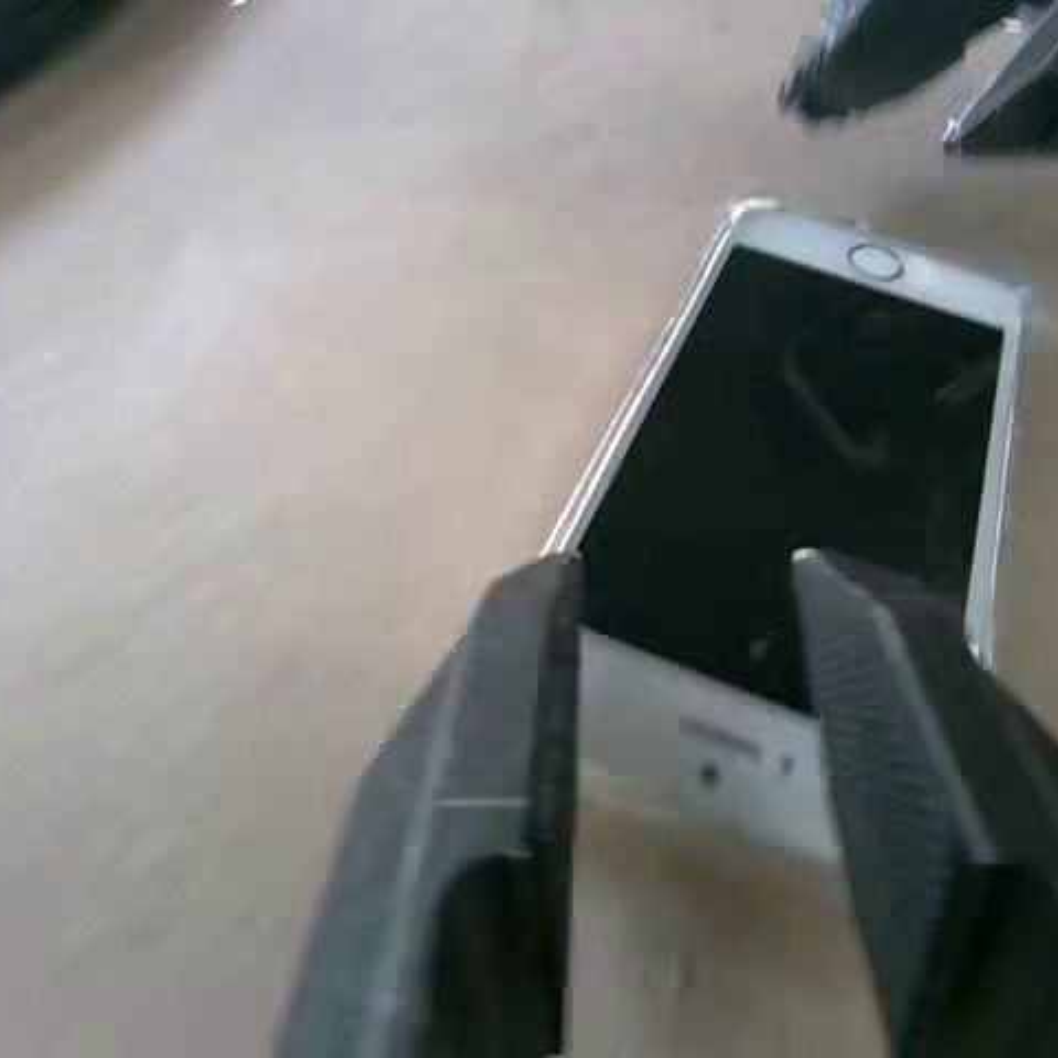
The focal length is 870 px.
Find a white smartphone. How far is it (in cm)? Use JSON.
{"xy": [851, 347], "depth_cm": 17.4}
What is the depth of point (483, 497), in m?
0.142
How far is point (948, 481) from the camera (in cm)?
15.6
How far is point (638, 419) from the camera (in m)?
0.158
